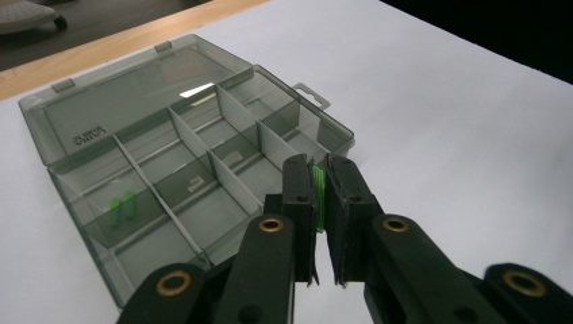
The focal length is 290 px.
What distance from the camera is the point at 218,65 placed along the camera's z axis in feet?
1.094

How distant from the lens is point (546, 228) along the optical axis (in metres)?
0.237

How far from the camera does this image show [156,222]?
226 mm

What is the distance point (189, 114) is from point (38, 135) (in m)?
0.137

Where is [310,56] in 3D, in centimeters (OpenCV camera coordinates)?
(3.0, -13.6, 37.4)

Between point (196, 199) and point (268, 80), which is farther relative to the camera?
point (268, 80)

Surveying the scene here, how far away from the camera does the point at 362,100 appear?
326 millimetres

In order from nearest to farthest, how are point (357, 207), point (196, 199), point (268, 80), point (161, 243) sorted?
1. point (357, 207)
2. point (161, 243)
3. point (196, 199)
4. point (268, 80)

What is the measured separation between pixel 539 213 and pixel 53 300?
1.233ft

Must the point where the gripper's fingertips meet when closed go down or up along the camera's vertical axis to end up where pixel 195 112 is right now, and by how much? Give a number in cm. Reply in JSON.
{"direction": "up", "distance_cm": 5.4}

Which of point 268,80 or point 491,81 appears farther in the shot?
point 491,81

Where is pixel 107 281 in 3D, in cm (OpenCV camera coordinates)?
(-10.1, 6.7, 16.4)

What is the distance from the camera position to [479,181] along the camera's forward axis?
10.39 inches

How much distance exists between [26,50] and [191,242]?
1.742 meters

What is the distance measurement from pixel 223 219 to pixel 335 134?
0.382 ft

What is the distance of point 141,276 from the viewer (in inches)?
8.06

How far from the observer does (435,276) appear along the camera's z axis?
4.7cm

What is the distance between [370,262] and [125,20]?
74.27 inches

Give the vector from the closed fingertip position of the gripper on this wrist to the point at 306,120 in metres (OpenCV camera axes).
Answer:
(0.008, -0.046, 0.162)

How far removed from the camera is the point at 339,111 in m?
0.314

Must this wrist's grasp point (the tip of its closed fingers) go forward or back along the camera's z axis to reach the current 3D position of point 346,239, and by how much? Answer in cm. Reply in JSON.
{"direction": "back", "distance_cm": 4.6}

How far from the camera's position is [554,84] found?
0.353 meters

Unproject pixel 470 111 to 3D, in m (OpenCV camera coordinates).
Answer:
(0.202, -0.056, 0.320)

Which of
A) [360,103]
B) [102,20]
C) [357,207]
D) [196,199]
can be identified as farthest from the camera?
[102,20]

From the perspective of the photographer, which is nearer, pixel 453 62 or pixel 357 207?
pixel 357 207

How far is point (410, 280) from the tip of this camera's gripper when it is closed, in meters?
0.069
